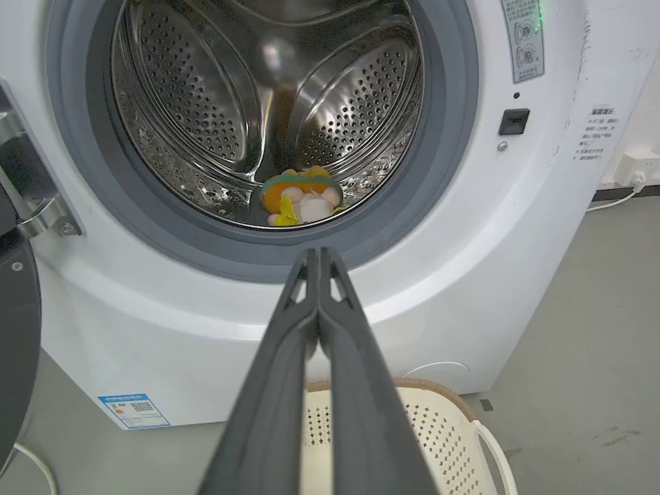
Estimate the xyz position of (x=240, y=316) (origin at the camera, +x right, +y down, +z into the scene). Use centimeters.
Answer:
(-11.3, 8.5, 41.1)

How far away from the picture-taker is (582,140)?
0.283 meters

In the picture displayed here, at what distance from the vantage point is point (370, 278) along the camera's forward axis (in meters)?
0.393

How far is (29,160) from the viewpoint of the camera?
0.850 ft

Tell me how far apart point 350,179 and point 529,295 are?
38.4 centimetres

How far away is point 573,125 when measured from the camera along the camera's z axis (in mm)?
273

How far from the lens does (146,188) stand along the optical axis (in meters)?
0.343

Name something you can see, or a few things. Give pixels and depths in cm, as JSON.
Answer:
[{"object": "washing machine", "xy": [439, 289], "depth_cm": 38.7}, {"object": "plush laundry", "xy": [301, 203], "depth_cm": 53.7}, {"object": "cream basket", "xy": [439, 425], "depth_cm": 46.6}]

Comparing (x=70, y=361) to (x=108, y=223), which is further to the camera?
(x=70, y=361)

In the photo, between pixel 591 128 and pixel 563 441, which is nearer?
pixel 591 128

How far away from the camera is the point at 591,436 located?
0.535m

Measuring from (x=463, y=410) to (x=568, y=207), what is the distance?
275mm

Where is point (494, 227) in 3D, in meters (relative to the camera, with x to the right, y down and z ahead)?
(0.169, -0.021, 0.348)

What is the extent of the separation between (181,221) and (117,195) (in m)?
0.081

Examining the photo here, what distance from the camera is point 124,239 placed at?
0.325m

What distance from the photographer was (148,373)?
0.436 m

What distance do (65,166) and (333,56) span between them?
1.563 feet

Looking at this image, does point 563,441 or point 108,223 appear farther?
point 563,441
